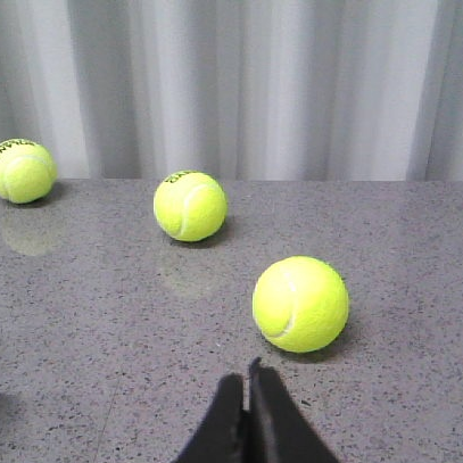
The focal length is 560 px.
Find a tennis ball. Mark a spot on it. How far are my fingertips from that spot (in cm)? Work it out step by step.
Where the fingertips would meet: at (250, 412), depth ≈ 11.7 cm
Tennis ball: at (300, 295), depth ≈ 36.4 cm
Forward = object depth - fingertip depth = 36.4 - 11.7 = 24.7 cm
Right of the fingertips ≈ 3.4 cm
Down from the fingertips ≈ -1.0 cm
Straight-line distance = √(forward² + right² + down²) = √(24.7² + 3.4² + (-1.0)²) = 25.0 cm
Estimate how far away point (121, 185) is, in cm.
67.2
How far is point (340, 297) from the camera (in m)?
0.376
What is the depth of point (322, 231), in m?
0.565
